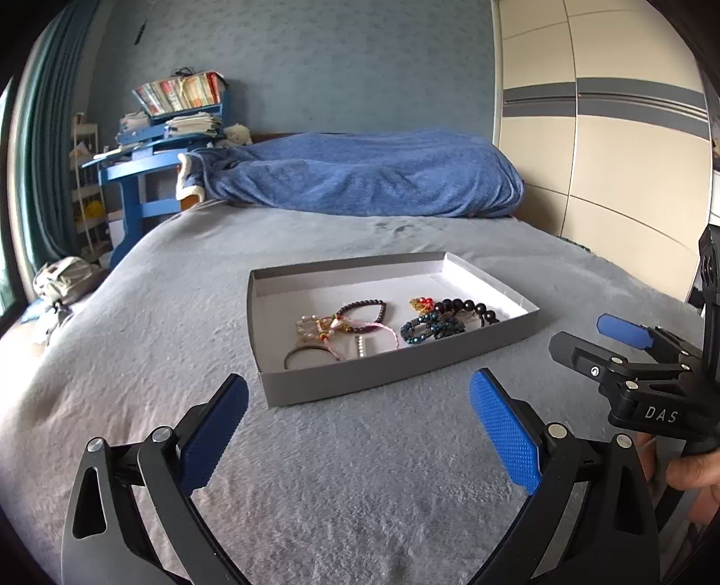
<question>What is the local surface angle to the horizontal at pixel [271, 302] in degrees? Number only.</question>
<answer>2</answer>
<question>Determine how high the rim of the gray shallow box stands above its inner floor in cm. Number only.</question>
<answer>3.3</answer>
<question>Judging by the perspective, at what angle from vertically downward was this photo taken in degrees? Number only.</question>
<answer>63</answer>
